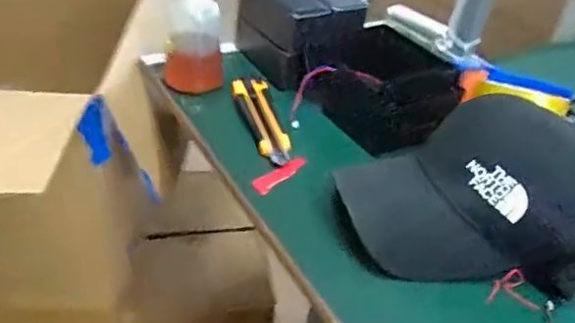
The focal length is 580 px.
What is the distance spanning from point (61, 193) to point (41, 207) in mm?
41

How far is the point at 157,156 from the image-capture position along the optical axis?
2.361 feet

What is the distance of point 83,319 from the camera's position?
106.7 centimetres

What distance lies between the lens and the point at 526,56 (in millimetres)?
1131

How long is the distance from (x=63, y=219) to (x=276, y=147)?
627 millimetres

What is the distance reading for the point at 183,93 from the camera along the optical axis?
2.175 ft

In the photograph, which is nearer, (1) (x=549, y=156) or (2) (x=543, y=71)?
(1) (x=549, y=156)

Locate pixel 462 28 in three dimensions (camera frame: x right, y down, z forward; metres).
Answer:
(0.229, -0.175, 0.769)

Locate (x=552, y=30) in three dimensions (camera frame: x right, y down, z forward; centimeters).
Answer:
(48.0, -23.9, 107.0)

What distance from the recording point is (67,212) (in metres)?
1.054

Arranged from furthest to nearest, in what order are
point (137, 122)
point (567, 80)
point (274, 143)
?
point (567, 80) > point (137, 122) > point (274, 143)

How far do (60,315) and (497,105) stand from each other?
2.804ft

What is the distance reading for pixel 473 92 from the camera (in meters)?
0.605

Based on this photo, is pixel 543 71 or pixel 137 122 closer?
pixel 137 122

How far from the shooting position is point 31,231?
1.040 meters

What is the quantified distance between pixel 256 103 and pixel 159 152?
163 mm

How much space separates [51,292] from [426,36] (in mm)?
790

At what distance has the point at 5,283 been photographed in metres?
1.041

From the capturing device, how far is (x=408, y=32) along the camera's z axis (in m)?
0.849

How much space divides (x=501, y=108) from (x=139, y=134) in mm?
413

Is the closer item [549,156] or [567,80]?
[549,156]

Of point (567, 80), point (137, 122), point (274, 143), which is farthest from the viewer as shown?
point (567, 80)

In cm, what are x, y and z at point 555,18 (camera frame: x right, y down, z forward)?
(48.1, -26.0, 105.9)
